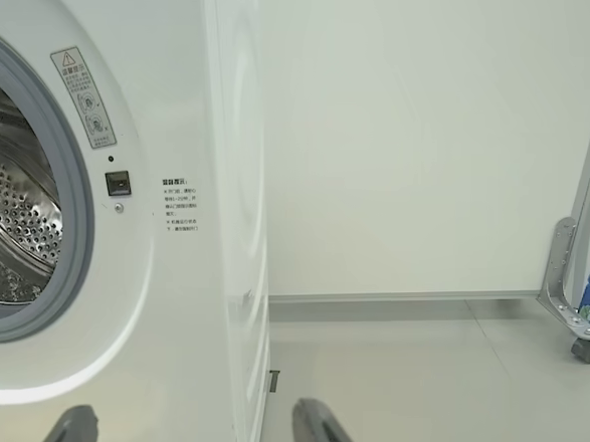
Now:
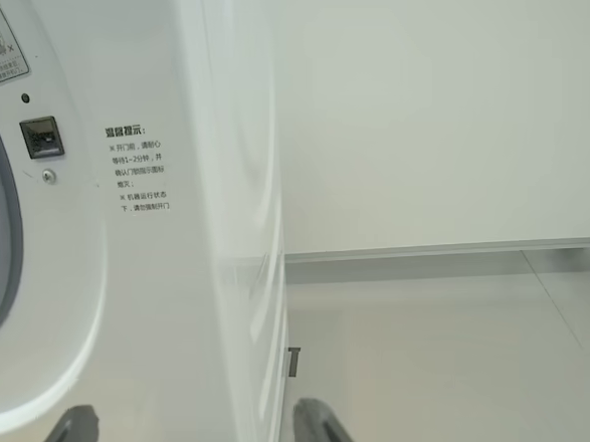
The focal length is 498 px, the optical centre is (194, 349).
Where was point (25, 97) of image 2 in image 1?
[111, 158]
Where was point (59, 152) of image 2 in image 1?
[128, 192]
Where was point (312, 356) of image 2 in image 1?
[288, 378]
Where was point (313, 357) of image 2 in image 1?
[290, 377]
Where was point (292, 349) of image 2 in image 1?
[273, 371]
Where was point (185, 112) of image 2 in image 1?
[212, 172]
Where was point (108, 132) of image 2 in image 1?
[163, 181]
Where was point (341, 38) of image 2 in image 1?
[318, 125]
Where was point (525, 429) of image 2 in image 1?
[458, 434]
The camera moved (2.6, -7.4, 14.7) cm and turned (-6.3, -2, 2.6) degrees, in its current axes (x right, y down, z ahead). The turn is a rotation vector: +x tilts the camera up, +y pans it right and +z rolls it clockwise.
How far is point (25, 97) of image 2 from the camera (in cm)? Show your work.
Match in image 1: (111, 158)
Lens distortion: small
Without the rotation = (111, 158) rotated by (6.3, 2, -2.6) degrees = (115, 97)
Disparity in x = 115 - 25 = 90 px
Pixels from centre = 115 - 194 = -79 px
Depth = (focal length * move right - pixels from centre * move ahead) / disparity = (498 * 2.6 - (-79) * 14.7) / 90 = (1294.8 - (-1161.3)) / 90 = 2456.1 / 90 = 27.3 cm
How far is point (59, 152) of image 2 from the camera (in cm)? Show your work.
Match in image 1: (128, 192)
Lens distortion: small
Without the rotation = (128, 192) rotated by (6.3, 2, -2.6) degrees = (135, 133)
Disparity in x = 135 - 59 = 76 px
Pixels from centre = 135 - 194 = -59 px
Depth = (focal length * move right - pixels from centre * move ahead) / disparity = (498 * 2.6 - (-59) * 14.7) / 76 = (1294.8 - (-867.3)) / 76 = 2162.1 / 76 = 28.4 cm
